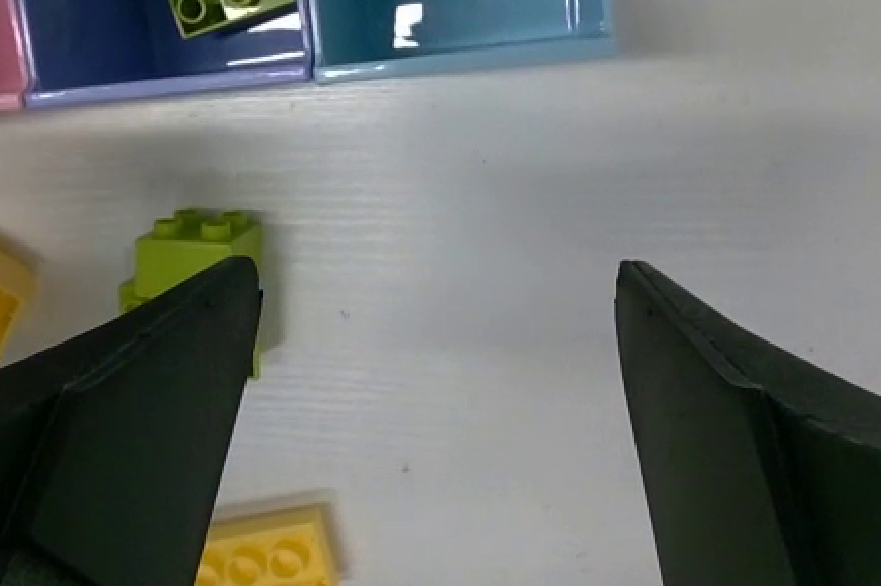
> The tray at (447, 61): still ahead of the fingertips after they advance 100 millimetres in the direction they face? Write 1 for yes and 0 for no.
0
